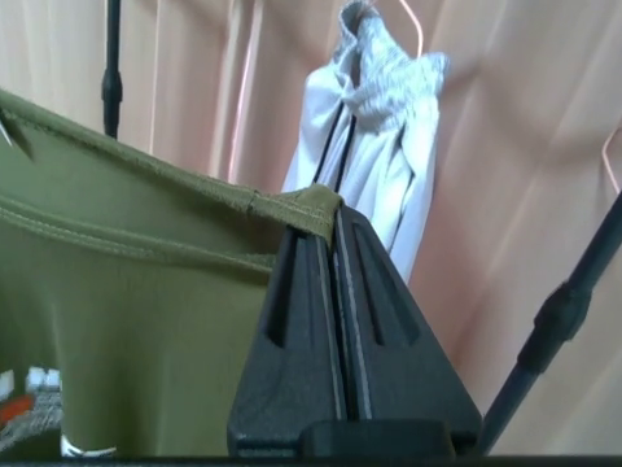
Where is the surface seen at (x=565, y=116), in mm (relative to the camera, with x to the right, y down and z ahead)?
(278, -128, 464)

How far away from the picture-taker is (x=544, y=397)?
1.959 feet

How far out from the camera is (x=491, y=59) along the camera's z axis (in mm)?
472

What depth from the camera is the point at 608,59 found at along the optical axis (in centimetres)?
43.0

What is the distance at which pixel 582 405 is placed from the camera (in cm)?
57.7

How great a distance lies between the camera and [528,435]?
0.63m

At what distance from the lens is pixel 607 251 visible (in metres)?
0.32

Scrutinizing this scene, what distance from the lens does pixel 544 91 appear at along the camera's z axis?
1.517ft

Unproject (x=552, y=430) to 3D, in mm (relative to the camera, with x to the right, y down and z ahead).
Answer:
(349, 283, 610)

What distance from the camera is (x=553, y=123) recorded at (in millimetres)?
471

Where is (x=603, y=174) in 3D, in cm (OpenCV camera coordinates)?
(32.5, -6.6, 47.3)

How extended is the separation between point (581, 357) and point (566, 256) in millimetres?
143

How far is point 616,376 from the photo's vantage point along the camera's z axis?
0.54 metres
